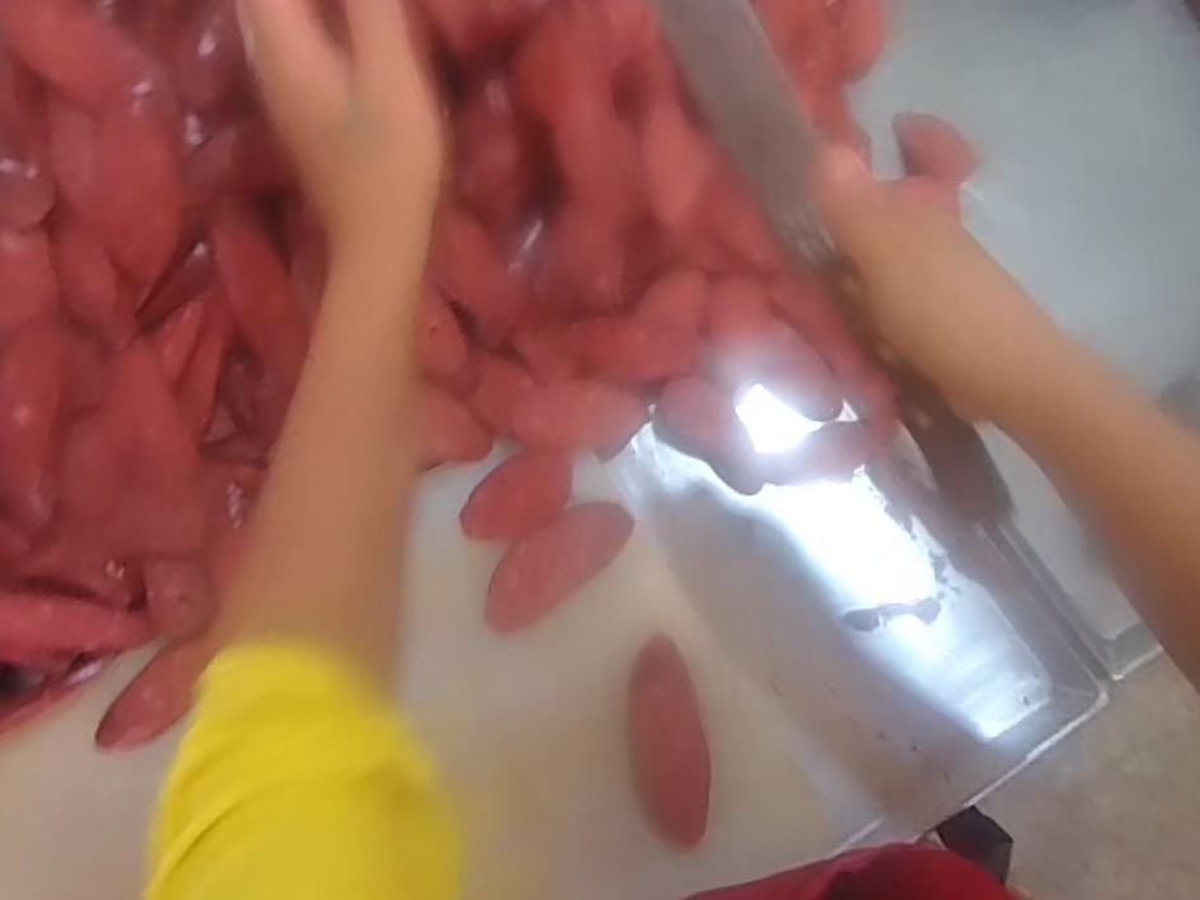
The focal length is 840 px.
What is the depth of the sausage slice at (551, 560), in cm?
48.6
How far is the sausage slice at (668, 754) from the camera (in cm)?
45.7
